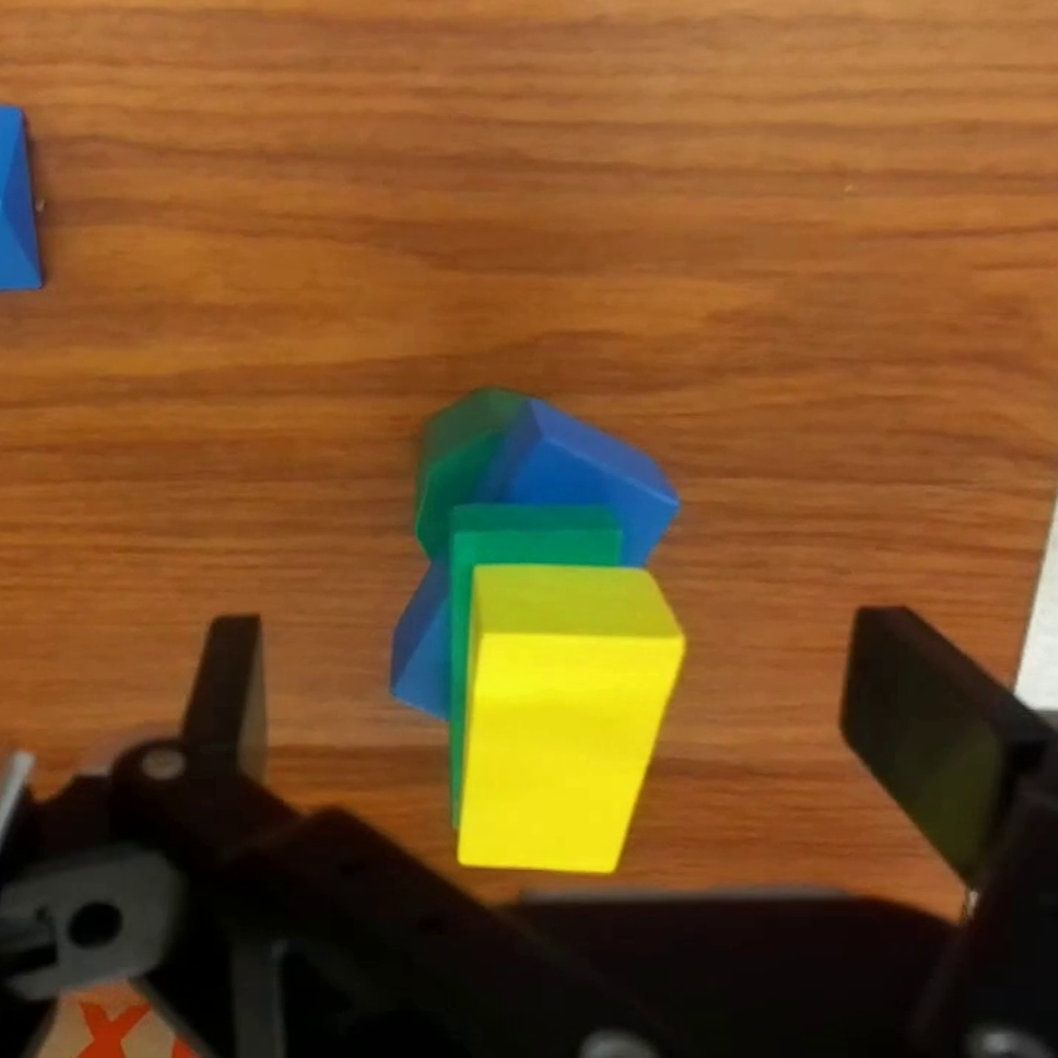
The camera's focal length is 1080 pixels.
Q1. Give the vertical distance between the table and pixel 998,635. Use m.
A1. about 0.000 m

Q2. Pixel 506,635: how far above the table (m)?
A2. about 0.114 m

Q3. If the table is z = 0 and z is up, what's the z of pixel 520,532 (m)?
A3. about 0.088 m

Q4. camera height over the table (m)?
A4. about 0.265 m

